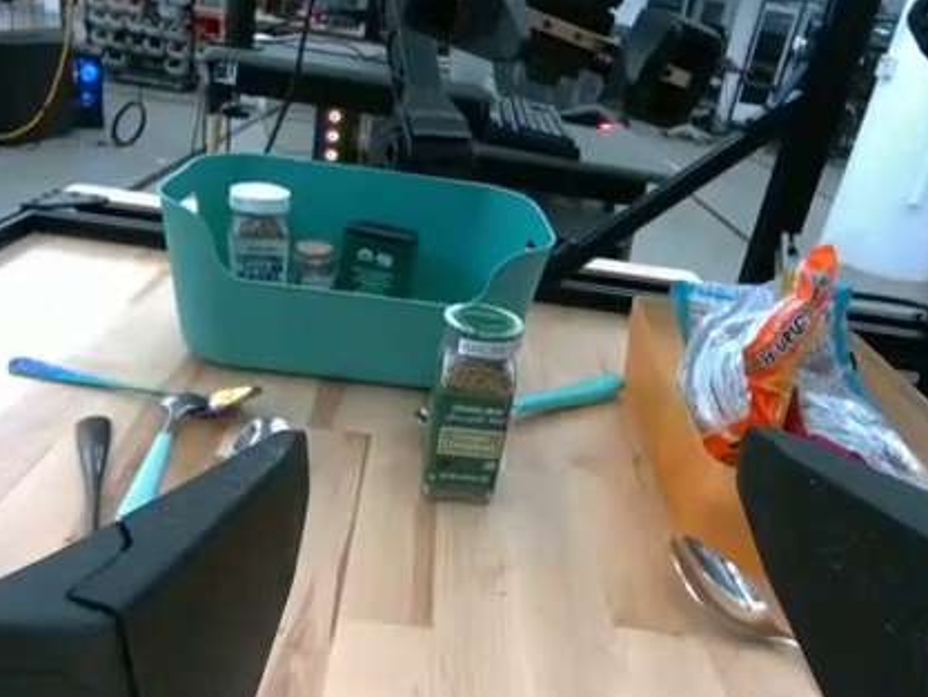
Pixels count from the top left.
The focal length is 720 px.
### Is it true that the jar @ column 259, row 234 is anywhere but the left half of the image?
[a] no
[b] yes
a

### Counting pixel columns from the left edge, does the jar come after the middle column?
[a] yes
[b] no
b

